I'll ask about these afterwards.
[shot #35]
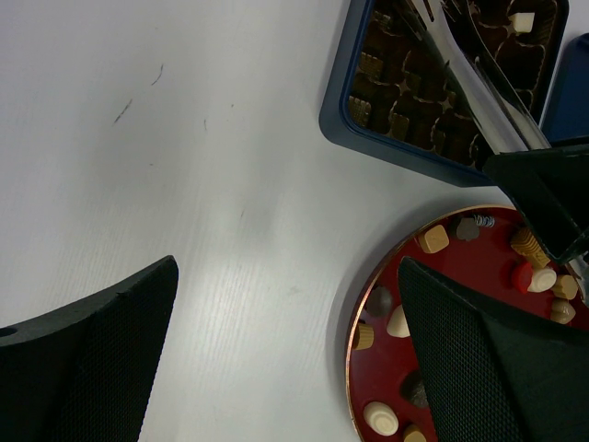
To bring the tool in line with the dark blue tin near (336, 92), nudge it right.
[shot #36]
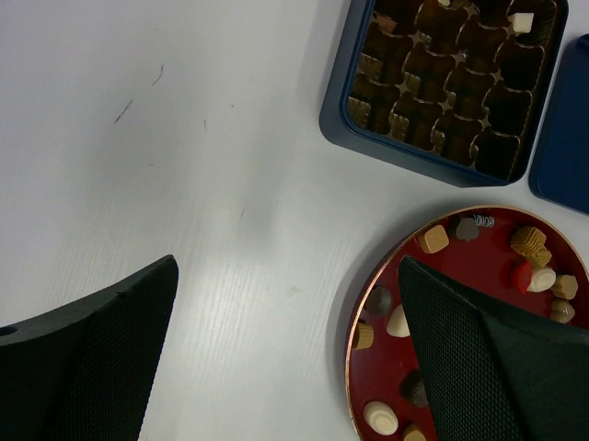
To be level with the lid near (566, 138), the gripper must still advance 24.5 centimetres.
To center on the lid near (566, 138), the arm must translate right.
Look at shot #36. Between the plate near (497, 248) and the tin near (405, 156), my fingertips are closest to the tin.
